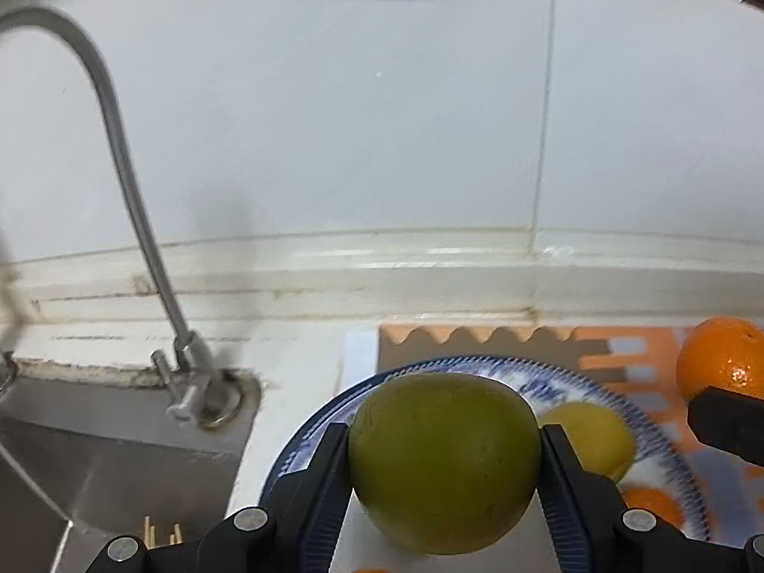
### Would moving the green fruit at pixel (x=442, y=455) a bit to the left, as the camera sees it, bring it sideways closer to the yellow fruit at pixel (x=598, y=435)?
No

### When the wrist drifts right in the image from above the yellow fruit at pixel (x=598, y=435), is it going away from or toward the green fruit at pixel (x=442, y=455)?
Away from

